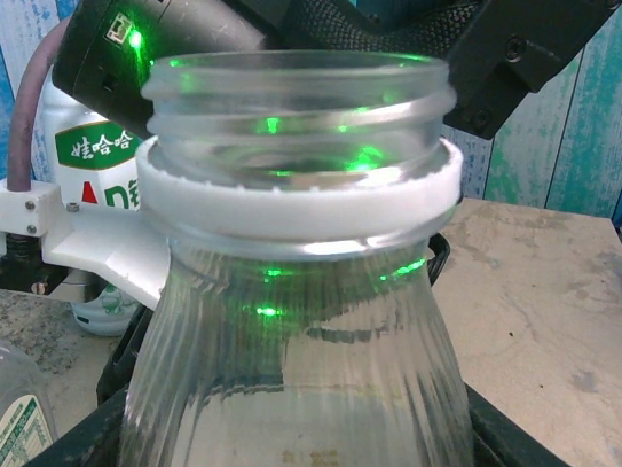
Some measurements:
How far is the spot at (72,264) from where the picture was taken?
~159 mm.
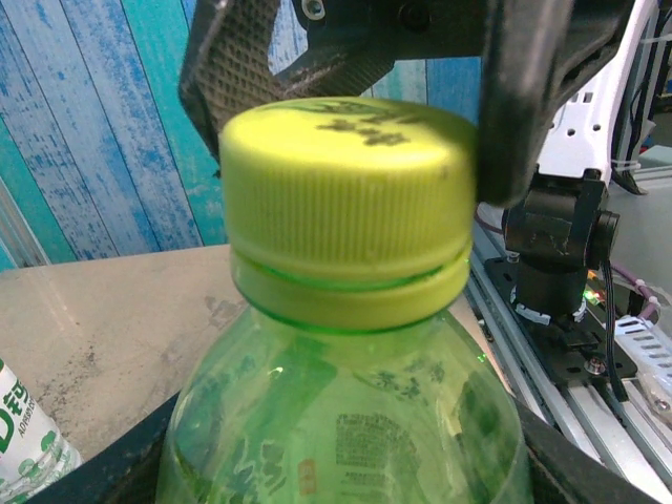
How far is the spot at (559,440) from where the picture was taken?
~63 mm.
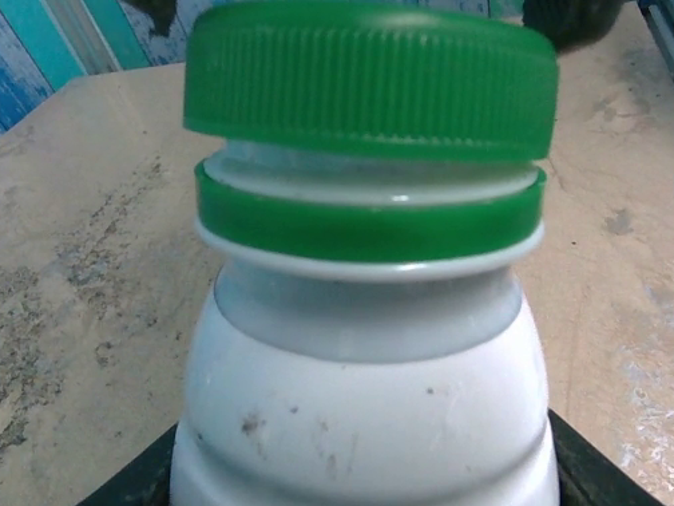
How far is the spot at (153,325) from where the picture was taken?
~326 mm.
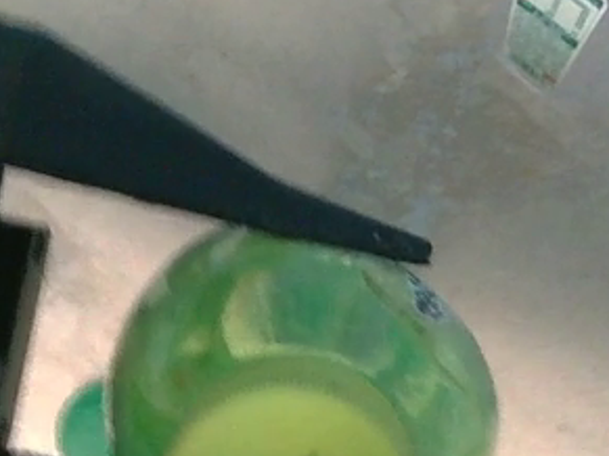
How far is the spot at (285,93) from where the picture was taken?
~346 mm.
